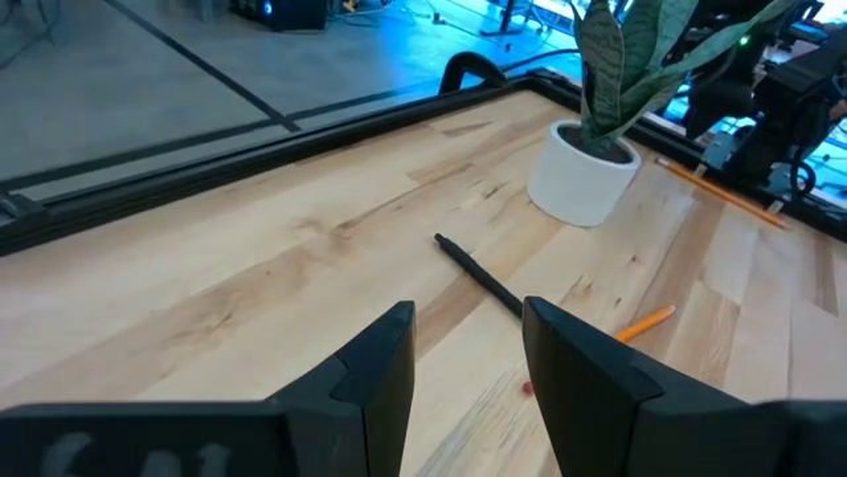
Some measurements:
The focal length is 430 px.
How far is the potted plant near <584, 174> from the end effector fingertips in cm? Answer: 34.8 centimeters.
